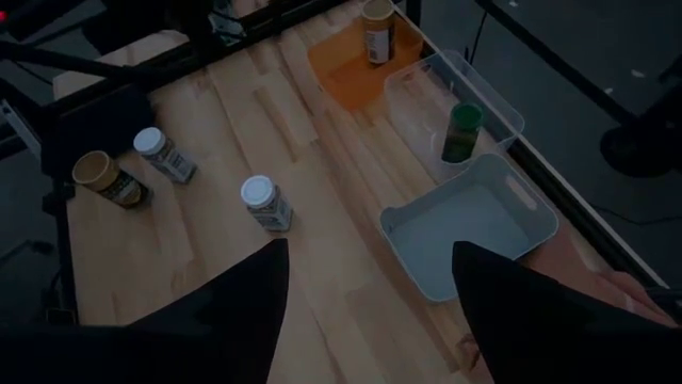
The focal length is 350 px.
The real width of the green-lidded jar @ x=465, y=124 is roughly four centimetres.
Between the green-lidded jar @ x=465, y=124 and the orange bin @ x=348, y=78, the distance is twenty-nine centimetres.
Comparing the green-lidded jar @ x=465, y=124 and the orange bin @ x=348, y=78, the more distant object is the orange bin.
